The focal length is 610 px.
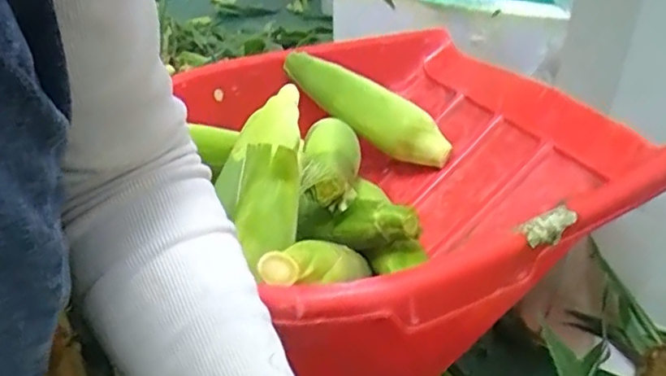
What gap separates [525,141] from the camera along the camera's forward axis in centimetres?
59.4

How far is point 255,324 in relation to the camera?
27.8cm

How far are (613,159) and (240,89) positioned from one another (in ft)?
1.428

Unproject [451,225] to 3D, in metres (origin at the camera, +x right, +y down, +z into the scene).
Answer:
(0.113, 0.035, 0.582)

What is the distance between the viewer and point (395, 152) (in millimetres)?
661

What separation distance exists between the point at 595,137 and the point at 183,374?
46.1 cm

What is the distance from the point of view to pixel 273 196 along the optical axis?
49.3 centimetres

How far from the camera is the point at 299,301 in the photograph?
0.350 m

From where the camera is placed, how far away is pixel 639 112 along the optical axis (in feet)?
2.144

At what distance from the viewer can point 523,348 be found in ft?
2.133

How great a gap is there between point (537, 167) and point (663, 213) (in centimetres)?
16.0

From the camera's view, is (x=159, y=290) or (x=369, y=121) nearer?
(x=159, y=290)

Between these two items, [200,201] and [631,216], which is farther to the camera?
[631,216]

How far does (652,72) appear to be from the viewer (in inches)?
21.65

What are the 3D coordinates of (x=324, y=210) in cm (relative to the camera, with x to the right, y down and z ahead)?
(-0.7, 2.0, 53.1)

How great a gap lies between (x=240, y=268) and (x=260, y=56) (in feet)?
1.605

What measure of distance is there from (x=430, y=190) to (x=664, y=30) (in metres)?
0.254

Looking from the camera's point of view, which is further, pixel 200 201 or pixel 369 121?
pixel 369 121

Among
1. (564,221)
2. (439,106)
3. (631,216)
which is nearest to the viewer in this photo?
(564,221)

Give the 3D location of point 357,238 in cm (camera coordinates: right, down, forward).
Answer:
(2.1, 4.3, 52.2)

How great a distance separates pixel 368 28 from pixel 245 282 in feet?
2.164

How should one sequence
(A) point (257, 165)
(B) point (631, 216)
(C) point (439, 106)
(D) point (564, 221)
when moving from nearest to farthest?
(D) point (564, 221), (A) point (257, 165), (B) point (631, 216), (C) point (439, 106)

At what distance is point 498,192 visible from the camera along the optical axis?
591 mm
